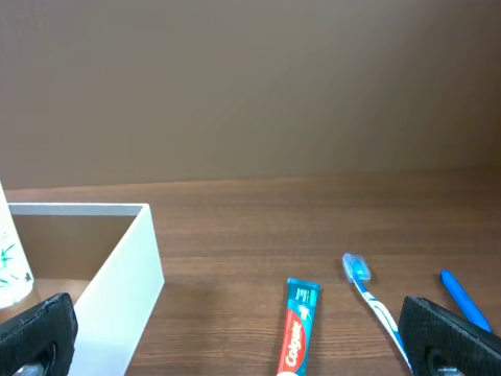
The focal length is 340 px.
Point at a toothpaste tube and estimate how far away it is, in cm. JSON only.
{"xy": [304, 290], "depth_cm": 34.8}
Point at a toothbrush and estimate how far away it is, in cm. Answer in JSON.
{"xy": [357, 271], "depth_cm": 37.3}
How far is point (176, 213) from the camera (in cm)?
52.4
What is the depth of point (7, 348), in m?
0.07
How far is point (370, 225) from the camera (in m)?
0.47
